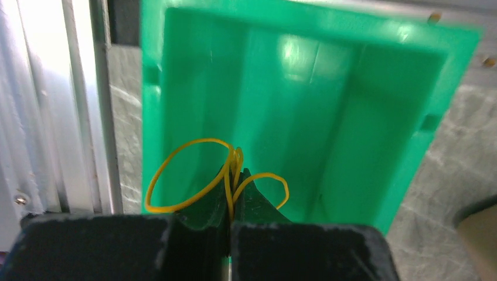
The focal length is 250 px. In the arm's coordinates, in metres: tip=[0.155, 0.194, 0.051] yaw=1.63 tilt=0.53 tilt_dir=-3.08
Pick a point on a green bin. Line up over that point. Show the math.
Green bin: pixel (318, 84)
Going straight down, the gripper lands at: (240, 145)
Offset right in the picture ≈ 0.054 m
Offset up in the picture ≈ 0.046 m
Picture right, in the arm's axes = (cos(yaw), sin(yaw)) = (cos(1.63), sin(1.63)) = (-0.059, 0.998)
Picture up, in the arm's axes = (-sin(yaw), cos(yaw)) = (-0.998, -0.059)
Move = offset right * picture right + offset up * picture up = 0.054 * (-0.059, 0.998) + 0.046 * (-0.998, -0.059) = (-0.049, 0.051) m
New position = tip + move = (0.155, 0.194) + (-0.049, 0.051) = (0.106, 0.245) m
Length of the move = sqrt((-0.049)^2 + 0.051^2) = 0.071 m
Lined up before the move (within 0.02 m)? 0.071 >= 0.02, so no
